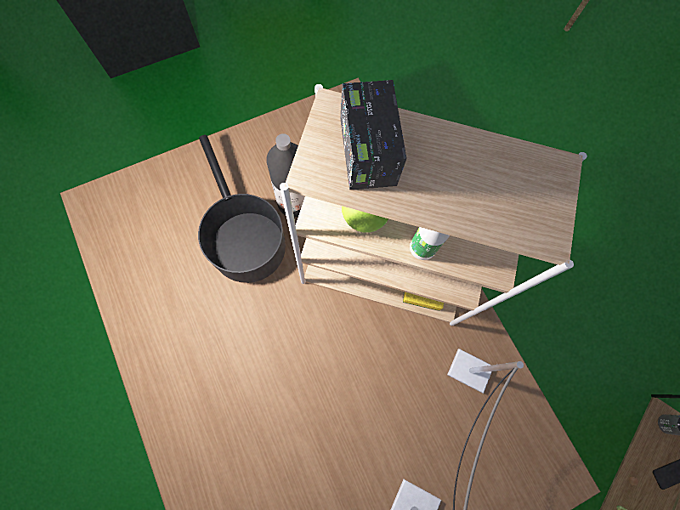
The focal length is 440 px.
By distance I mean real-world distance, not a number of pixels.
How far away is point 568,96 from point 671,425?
1.538 meters

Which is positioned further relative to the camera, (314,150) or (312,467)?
(312,467)

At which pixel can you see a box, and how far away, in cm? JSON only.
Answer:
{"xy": [371, 134], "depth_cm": 53.4}

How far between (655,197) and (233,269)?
199.3cm

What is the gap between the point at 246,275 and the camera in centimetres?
104.5

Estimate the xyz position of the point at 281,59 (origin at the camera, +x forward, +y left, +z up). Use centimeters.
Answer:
(218.8, 29.2, 97.9)

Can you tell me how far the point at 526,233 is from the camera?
23.04 inches

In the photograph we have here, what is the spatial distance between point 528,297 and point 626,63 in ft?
4.602

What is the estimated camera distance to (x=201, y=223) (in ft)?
3.430

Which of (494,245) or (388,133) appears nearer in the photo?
(388,133)

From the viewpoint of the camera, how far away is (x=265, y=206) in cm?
109.8

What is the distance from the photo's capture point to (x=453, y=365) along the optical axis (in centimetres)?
106.1

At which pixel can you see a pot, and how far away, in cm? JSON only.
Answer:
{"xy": [240, 231], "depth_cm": 115.6}

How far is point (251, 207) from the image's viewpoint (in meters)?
1.137

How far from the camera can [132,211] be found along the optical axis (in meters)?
1.166

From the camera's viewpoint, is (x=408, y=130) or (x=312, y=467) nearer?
(x=408, y=130)

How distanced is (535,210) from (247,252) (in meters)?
0.747

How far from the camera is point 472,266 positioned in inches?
29.89

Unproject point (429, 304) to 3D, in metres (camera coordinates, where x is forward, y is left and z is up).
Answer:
(1.069, -0.220, -0.122)
